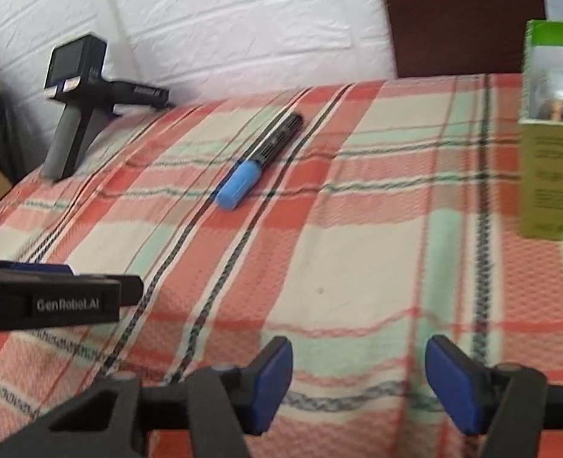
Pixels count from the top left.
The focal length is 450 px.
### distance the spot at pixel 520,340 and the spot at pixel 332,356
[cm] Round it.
The spot at pixel 520,340 and the spot at pixel 332,356 are 8 centimetres apart.

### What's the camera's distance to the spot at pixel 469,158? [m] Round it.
The spot at pixel 469,158 sits 0.28 metres from the camera.

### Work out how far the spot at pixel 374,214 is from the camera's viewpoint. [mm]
The range from the camera to the spot at pixel 374,214 is 267 millimetres.

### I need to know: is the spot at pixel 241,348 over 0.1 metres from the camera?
yes

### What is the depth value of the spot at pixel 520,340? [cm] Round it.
The z-distance from the camera to the spot at pixel 520,340 is 16 centimetres.

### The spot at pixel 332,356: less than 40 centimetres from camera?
yes

